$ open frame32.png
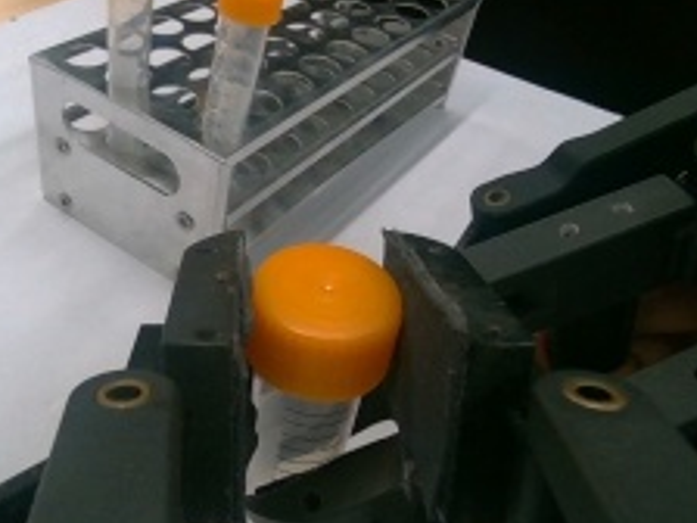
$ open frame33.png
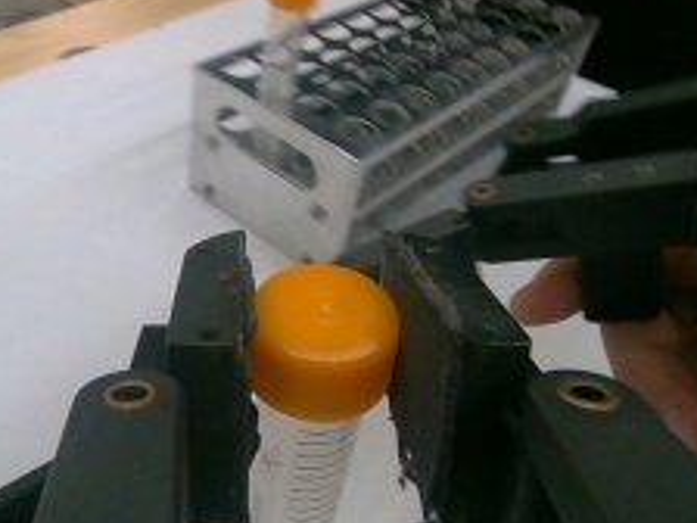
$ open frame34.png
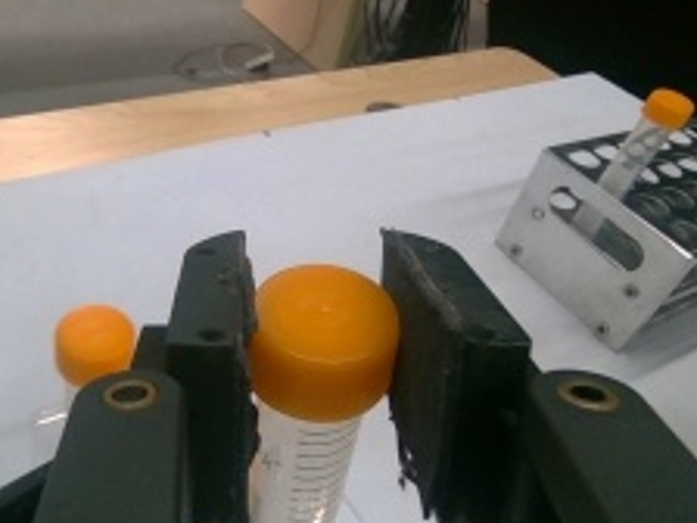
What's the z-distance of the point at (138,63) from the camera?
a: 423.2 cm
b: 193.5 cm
b
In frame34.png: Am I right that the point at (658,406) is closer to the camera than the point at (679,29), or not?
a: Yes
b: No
a
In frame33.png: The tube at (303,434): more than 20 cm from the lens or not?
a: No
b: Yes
a
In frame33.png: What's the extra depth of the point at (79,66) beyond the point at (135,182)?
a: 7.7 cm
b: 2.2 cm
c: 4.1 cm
a
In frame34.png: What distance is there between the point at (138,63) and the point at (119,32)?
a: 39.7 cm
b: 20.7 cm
b
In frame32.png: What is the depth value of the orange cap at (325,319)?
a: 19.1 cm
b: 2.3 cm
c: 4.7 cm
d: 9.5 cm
d
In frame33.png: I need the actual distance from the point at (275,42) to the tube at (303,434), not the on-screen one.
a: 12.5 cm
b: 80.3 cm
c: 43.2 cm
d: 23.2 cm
d
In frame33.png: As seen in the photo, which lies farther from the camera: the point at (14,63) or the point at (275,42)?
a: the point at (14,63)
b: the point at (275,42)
a
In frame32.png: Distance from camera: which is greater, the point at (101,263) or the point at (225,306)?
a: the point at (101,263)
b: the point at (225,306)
a
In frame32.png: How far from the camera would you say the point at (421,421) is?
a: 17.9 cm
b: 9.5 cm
b
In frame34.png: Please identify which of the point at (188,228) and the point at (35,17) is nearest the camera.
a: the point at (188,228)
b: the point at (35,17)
a
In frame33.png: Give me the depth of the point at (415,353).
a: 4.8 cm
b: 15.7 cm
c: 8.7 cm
c
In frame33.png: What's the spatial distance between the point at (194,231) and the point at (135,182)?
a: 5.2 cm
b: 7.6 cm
a
